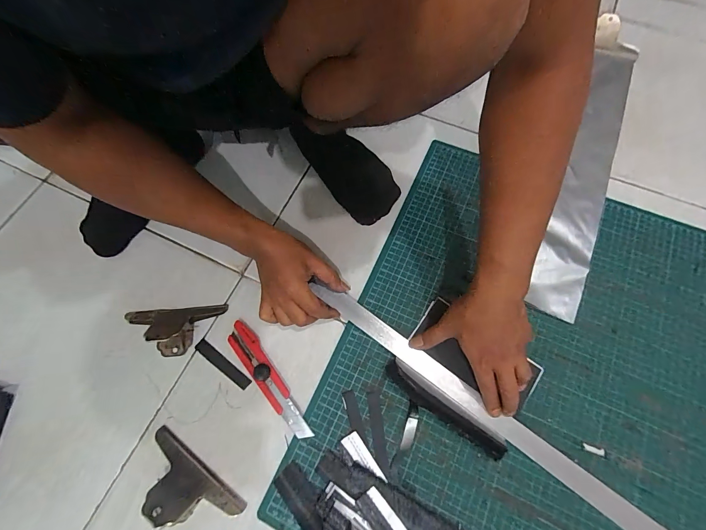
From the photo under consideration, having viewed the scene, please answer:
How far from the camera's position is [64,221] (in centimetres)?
52.1

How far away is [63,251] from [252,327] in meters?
0.348

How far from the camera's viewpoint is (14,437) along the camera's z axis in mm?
410

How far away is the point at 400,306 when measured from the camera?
458 mm

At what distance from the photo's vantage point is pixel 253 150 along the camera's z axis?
22.06 inches

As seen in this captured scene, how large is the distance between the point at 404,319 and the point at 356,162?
266mm

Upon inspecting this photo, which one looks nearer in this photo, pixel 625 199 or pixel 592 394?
pixel 592 394

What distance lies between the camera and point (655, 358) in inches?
16.95

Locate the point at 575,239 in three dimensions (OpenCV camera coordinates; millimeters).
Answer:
(335, -39, 485)

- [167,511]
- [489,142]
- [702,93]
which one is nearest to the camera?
[489,142]

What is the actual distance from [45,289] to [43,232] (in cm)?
10.4

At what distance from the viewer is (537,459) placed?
387 millimetres

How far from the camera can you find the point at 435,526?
367mm

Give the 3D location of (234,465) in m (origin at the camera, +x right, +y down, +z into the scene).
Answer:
(-0.145, 0.244, 0.391)

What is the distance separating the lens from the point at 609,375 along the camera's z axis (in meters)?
0.421

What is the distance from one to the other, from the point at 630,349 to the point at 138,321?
679mm

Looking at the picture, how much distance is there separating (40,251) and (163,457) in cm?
38.9

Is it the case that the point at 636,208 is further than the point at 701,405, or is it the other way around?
the point at 636,208

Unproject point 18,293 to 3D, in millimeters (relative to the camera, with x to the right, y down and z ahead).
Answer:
(-507, 43, 487)

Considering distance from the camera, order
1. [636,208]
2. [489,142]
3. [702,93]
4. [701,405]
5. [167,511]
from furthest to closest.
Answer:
[702,93] → [636,208] → [701,405] → [167,511] → [489,142]

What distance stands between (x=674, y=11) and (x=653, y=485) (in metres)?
0.936

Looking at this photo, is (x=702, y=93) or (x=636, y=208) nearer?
(x=636, y=208)

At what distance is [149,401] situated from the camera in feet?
1.372
